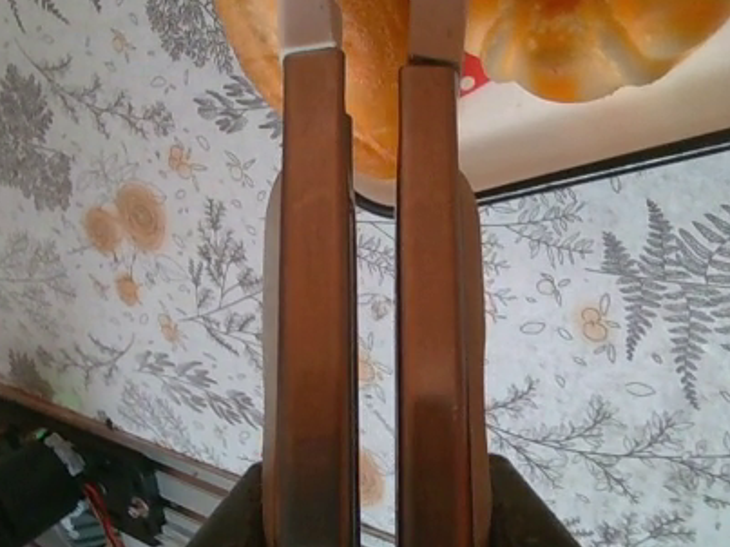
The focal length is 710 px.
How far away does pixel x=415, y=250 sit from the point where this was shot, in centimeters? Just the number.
8.0
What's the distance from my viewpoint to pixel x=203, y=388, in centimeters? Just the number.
41.6
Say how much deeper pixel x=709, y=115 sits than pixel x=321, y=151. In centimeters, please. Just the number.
12.9
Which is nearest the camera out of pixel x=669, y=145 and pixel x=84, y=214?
pixel x=669, y=145
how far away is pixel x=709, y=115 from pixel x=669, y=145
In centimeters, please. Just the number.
1.5
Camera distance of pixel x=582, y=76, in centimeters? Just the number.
18.6
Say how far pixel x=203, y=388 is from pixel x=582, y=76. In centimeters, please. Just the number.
30.1
